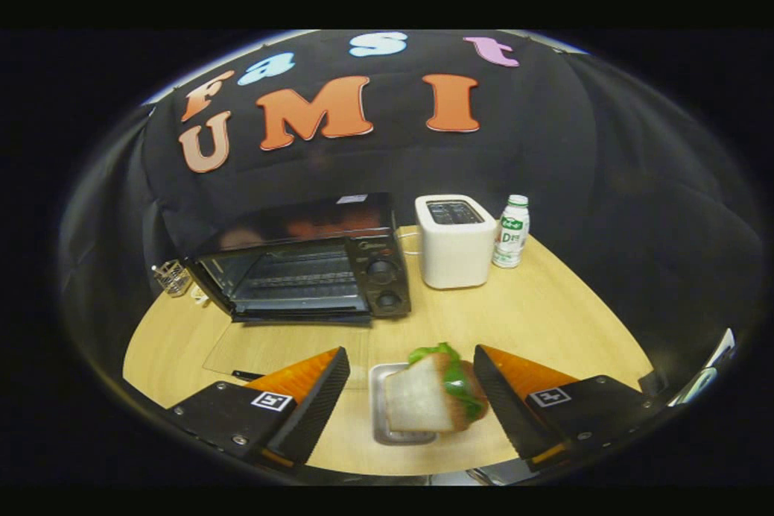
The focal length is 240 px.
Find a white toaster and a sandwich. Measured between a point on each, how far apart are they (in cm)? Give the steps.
White toaster: at (454, 241), depth ≈ 37.9 cm
Sandwich: at (433, 396), depth ≈ 17.3 cm
Difference in the image plane ≈ 17.5 cm
Depth difference = 37.9 - 17.3 = 20.6 cm
Straight-line distance = √(difference in the image plane² + depth difference²) = √(17.5² + 20.6²) = 27.0 cm
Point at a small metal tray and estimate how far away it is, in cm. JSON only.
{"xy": [383, 429], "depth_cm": 23.6}
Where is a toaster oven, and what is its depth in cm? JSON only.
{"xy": [307, 262], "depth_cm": 51.0}
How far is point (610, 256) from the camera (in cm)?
66.5
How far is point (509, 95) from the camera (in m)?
0.524
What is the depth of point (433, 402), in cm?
17.0
